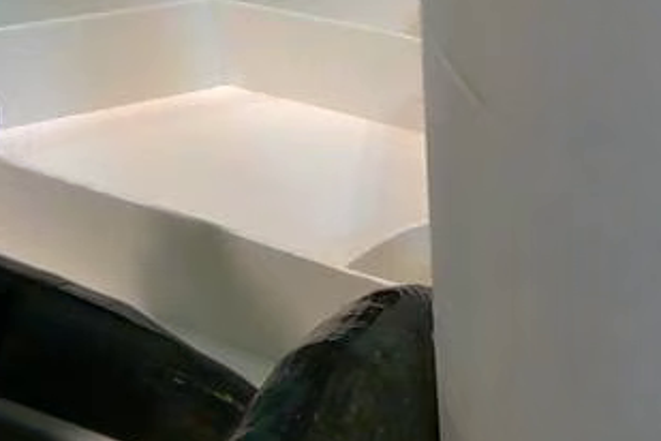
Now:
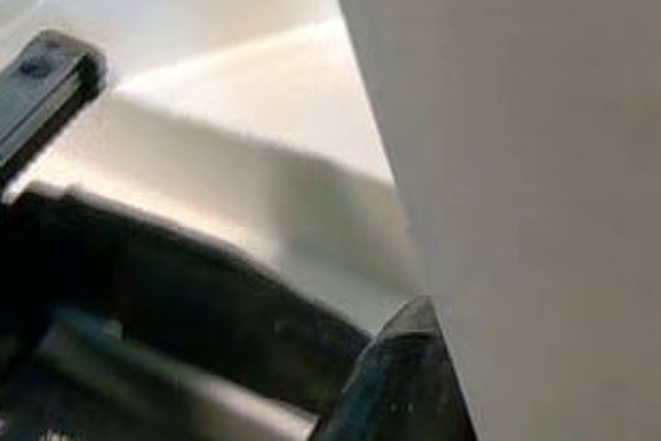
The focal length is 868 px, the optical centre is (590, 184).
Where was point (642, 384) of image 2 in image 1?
[598, 385]
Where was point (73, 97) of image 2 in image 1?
out of view
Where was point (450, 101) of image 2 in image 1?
[465, 155]
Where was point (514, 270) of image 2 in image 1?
[504, 291]
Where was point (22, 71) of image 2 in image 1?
out of view
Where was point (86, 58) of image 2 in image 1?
out of view
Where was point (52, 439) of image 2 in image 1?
out of view
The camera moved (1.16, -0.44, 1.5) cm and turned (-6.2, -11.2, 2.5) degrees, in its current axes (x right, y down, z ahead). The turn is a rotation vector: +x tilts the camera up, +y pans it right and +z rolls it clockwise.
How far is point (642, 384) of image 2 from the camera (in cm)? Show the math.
Match in image 1: (598, 385)
Lens distortion: small
With the camera's turn undone = (598, 385) rotated by (6.2, 11.2, -2.5) degrees = (775, 287)
Parallax in x = 775 - 642 = 133 px
Pixels from centre = 775 - 590 = 185 px
Depth = (focal length × move right - pixels from centre × move ahead) / parallax = (868 × 1.16 - 185 × 1.5) / 133 = (1006.88 - 277.5) / 133 = 729.38 / 133 = 5.5 cm
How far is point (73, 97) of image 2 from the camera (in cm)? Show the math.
Match in image 1: out of view, so can't triangulate
Depth by eye ≈ 14.6 cm
